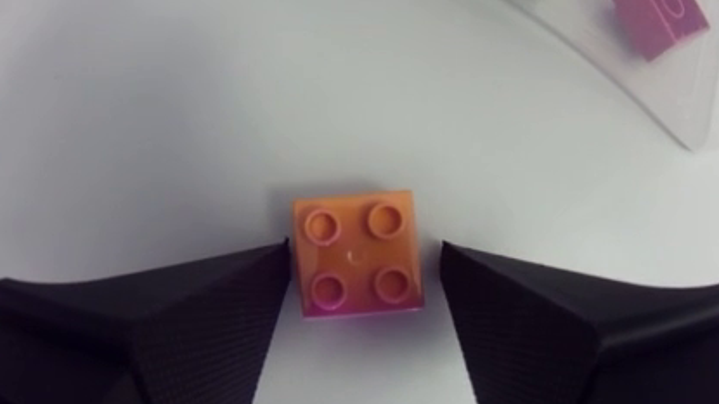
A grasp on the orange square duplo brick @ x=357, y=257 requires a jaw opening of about 3.2 centimeters.
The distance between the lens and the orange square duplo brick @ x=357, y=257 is 9.6 centimeters.
